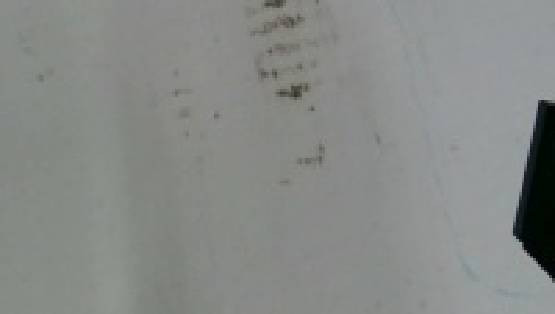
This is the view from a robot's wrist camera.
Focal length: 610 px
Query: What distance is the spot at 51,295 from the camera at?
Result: Around 0.258 m.
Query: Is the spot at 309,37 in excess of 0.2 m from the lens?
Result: Yes.
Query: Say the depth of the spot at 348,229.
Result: Around 0.299 m.
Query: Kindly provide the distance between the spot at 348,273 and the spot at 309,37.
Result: Around 0.113 m.
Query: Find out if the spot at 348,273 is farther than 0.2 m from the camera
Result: Yes.
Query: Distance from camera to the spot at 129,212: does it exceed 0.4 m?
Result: No.
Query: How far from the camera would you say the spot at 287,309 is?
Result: Around 0.287 m.
